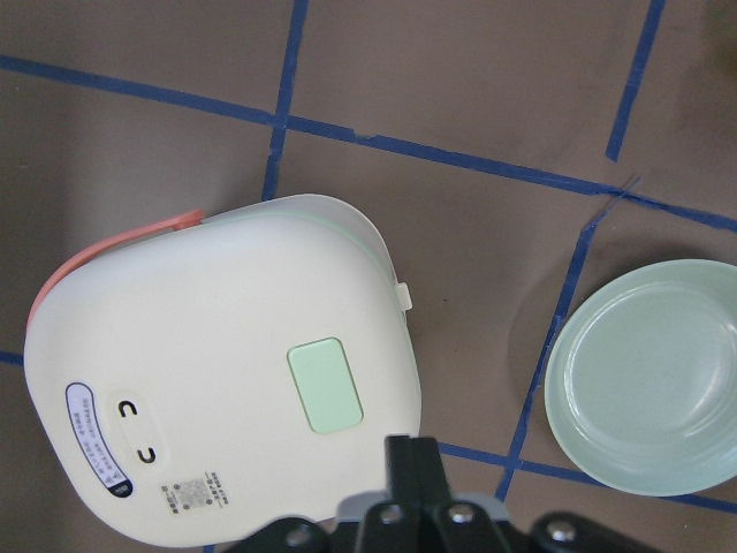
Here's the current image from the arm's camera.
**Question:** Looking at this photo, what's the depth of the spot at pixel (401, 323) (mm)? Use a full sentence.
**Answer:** The range from the camera to the spot at pixel (401, 323) is 261 mm.

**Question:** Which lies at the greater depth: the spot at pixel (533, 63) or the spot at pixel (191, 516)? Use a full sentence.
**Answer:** Depth comparison of the spot at pixel (533, 63) and the spot at pixel (191, 516): the farther is the spot at pixel (533, 63).

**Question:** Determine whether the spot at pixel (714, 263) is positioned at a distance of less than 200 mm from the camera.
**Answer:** no

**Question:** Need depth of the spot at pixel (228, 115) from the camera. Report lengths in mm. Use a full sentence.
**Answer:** In camera coordinates, the spot at pixel (228, 115) has a depth of 398 mm.

